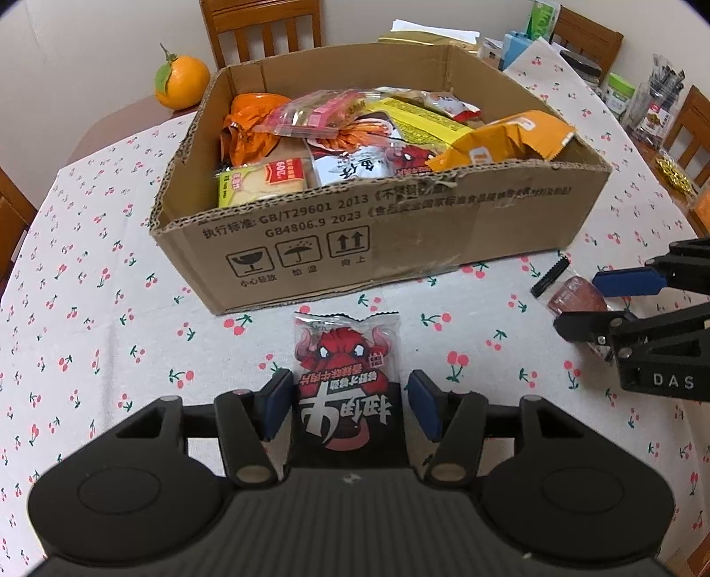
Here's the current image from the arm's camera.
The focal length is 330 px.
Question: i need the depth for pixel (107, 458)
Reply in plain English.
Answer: In this image, the depth of pixel (107, 458) is roughly 2.0 in.

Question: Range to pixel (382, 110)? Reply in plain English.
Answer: Along the camera's viewing axis, pixel (382, 110) is 9.9 in out.

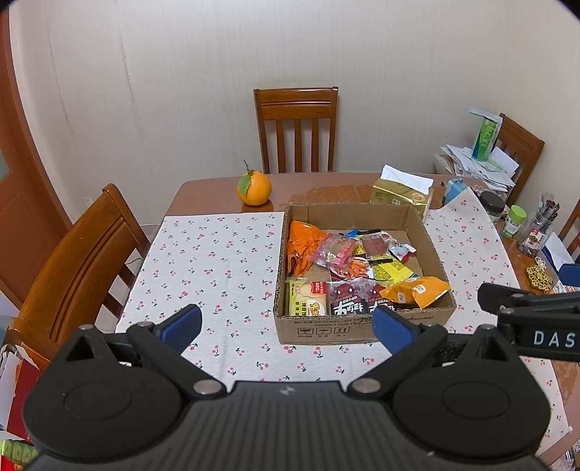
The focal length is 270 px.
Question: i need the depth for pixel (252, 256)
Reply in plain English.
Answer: In this image, the depth of pixel (252, 256) is roughly 19.8 in.

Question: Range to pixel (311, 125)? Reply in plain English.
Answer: Along the camera's viewing axis, pixel (311, 125) is 47.2 in out.

